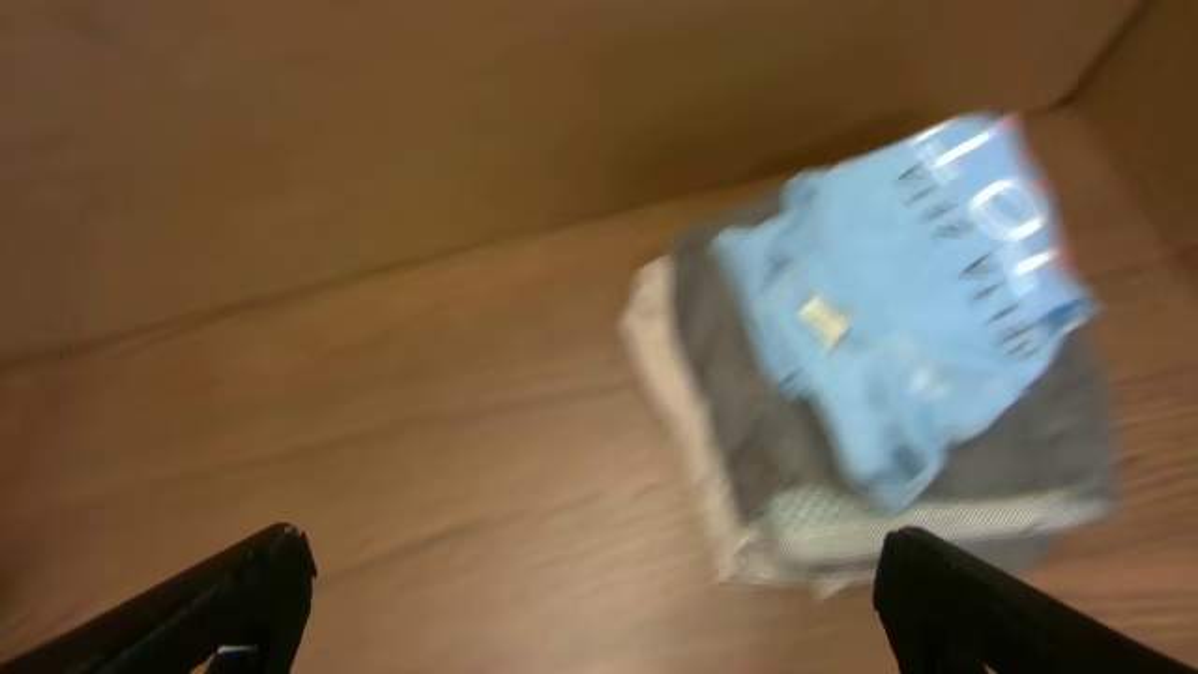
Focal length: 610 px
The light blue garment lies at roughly 37.6 centimeters from the camera.
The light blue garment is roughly 18.9 centimeters across.
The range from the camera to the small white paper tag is 37.5 centimeters.
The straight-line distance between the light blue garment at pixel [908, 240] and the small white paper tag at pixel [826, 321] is 7.2 centimeters.
